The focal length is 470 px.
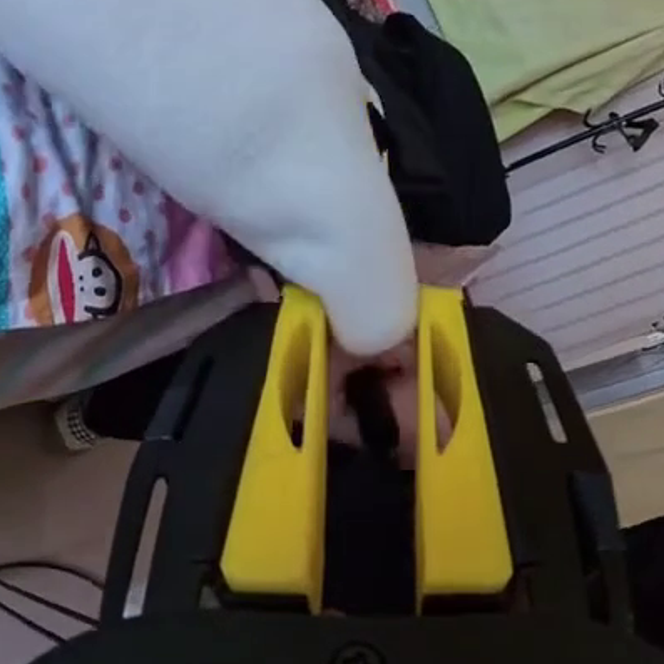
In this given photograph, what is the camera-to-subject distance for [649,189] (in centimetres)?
209.7

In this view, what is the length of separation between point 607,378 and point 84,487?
199.9cm

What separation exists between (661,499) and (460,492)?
1165mm

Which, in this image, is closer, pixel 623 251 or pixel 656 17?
pixel 656 17

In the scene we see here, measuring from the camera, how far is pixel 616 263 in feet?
7.520

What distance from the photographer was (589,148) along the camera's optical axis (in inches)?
85.98

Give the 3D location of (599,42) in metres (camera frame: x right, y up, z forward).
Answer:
(1.252, 1.369, 1.743)

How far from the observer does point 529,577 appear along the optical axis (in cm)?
6.1

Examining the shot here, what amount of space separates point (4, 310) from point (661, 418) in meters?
1.699

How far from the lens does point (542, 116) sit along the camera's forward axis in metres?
2.079

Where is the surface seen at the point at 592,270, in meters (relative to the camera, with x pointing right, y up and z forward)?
(1.456, 0.334, 2.370)

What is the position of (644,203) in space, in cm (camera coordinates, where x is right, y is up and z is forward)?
(168.0, 68.1, 213.0)

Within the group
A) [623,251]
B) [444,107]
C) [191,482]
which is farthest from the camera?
[623,251]

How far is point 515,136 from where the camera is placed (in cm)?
229.2

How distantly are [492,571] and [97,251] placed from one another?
0.869 feet

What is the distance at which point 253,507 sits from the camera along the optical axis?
0.074 metres

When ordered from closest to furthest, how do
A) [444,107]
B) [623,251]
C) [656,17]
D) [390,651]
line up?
[390,651] → [444,107] → [656,17] → [623,251]

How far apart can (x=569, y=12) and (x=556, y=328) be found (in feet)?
5.653

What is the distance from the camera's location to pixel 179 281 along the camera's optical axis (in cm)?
31.2

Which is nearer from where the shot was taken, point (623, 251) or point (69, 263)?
point (69, 263)

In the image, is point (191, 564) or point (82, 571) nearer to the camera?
point (191, 564)

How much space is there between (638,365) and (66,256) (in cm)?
215.4

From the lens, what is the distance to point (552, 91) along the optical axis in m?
1.954
